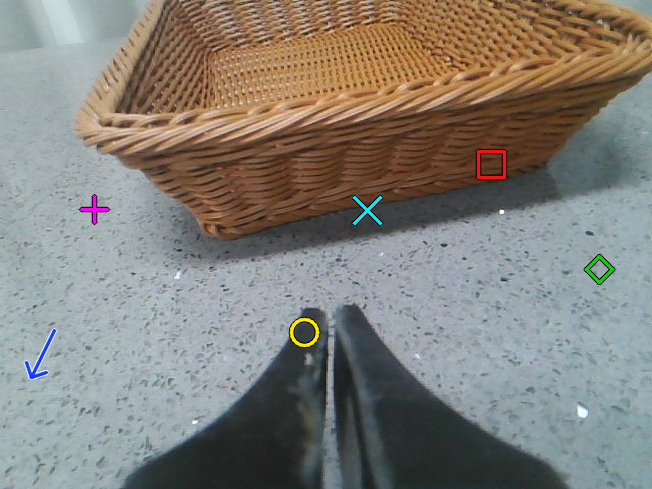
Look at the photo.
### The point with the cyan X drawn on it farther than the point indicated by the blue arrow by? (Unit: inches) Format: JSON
{"estimate_in": 2.5}

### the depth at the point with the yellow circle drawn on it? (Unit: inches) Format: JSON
{"estimate_in": 3.9}

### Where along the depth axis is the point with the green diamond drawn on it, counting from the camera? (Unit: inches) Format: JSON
{"estimate_in": 7.6}

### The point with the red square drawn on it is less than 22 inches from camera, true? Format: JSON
{"estimate": true}

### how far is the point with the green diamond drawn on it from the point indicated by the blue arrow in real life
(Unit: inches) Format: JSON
{"estimate_in": 8.3}

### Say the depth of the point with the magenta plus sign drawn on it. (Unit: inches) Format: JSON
{"estimate_in": 10.5}

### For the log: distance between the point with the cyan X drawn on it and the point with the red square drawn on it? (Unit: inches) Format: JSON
{"estimate_in": 2.4}

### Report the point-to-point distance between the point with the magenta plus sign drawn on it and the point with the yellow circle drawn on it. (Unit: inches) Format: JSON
{"estimate_in": 8.1}

